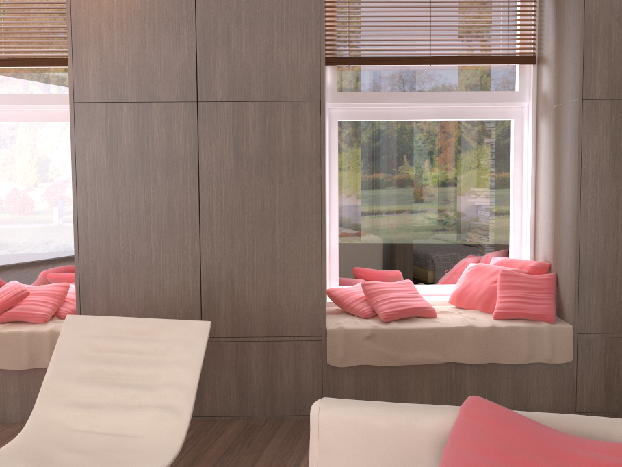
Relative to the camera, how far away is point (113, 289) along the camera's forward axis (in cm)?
341

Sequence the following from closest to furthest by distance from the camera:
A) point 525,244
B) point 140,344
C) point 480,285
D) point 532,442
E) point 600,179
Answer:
point 532,442 < point 140,344 < point 600,179 < point 480,285 < point 525,244

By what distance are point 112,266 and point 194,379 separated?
1193 millimetres

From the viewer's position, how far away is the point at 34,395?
345 centimetres

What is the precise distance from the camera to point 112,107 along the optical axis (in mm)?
3327

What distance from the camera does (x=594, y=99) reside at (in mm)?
3381

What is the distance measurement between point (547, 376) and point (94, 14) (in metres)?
3.24

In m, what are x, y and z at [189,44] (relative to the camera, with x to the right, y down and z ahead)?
(-0.67, -1.03, 3.31)

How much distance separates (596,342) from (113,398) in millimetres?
2620

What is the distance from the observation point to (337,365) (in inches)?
136

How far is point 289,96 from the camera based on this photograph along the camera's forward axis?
3337 mm

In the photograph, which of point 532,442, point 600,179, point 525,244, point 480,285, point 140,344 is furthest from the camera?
point 525,244

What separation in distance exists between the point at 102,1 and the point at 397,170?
208 cm

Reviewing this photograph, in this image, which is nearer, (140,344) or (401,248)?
(140,344)

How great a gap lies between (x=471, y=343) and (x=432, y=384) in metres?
0.32

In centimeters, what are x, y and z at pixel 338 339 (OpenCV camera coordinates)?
(15, 60, 343)

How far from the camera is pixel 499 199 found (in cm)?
412

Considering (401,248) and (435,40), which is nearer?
(435,40)

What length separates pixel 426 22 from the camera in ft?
13.0

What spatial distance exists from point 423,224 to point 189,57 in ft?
6.17

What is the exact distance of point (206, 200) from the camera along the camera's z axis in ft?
11.1

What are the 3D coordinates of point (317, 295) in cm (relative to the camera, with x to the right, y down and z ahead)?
(3, 35, 343)

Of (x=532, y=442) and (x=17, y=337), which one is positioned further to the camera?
(x=17, y=337)
